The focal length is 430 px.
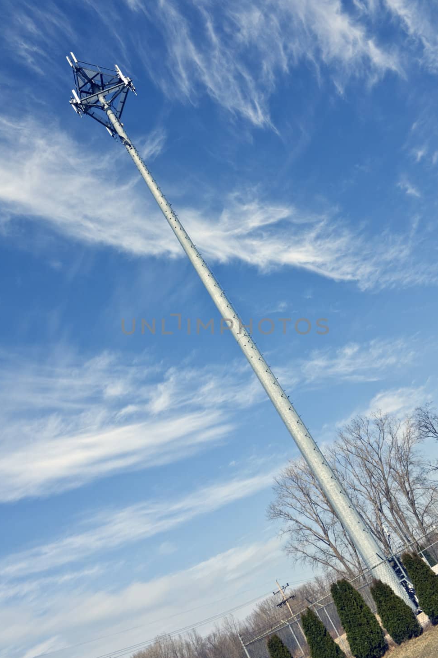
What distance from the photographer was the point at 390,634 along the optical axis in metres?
16.9

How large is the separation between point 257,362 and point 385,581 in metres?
10.6

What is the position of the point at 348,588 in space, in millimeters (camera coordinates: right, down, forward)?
(5677, 11351, 18760)

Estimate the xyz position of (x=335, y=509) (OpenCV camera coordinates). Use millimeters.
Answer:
(4962, 7650, 18131)

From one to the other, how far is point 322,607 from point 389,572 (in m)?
12.2

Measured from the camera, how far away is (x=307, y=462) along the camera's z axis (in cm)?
1934

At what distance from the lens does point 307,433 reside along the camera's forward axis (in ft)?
63.2

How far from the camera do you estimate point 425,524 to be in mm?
39479

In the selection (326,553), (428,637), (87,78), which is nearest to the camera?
(428,637)

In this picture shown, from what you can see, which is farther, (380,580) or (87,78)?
(87,78)

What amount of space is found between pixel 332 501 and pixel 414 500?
2847 centimetres

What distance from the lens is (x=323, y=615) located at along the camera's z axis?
98.4ft

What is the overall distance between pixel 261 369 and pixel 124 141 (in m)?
19.5

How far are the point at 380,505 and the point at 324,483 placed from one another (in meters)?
28.4

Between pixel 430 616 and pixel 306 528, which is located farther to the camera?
pixel 306 528

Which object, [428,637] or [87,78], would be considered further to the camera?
[87,78]

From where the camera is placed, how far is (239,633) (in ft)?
76.8

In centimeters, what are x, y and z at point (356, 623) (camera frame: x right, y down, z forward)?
(567, 1209, 1764)

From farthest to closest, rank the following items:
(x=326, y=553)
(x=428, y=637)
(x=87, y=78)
1. (x=326, y=553)
2. (x=87, y=78)
3. (x=428, y=637)

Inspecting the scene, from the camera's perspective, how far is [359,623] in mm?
17579

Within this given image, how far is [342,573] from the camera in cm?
3905

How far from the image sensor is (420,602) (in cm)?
1718

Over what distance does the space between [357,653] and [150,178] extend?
26.4m
